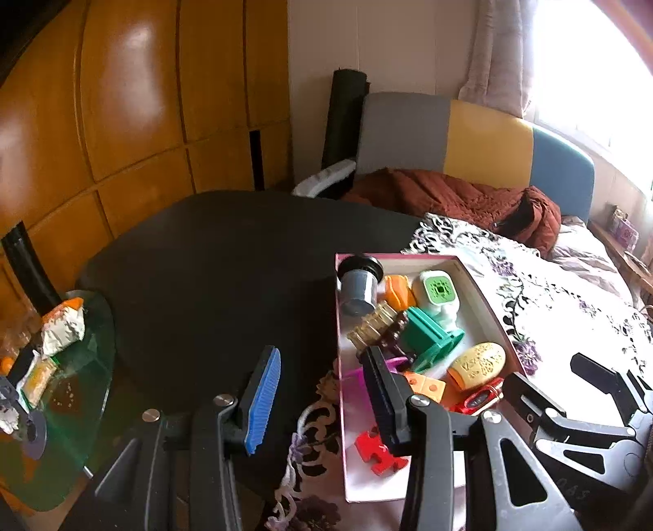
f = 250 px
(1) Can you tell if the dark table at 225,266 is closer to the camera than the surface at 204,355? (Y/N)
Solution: N
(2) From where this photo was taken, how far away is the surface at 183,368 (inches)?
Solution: Approx. 9.6 inches
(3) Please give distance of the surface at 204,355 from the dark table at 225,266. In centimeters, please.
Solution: Approx. 17.6 centimeters
